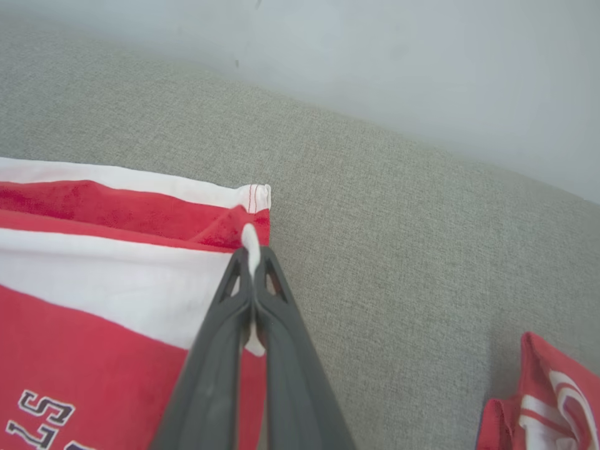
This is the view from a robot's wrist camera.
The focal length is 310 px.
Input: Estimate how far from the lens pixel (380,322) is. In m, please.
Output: 0.198 metres.
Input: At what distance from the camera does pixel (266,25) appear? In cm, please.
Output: 41.6 centimetres.
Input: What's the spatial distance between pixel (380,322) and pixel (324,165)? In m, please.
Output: 0.132 metres.
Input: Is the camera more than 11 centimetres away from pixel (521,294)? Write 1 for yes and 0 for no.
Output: 1
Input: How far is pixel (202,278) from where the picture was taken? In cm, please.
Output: 15.7 centimetres.
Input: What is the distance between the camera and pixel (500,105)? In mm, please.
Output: 423 millimetres.
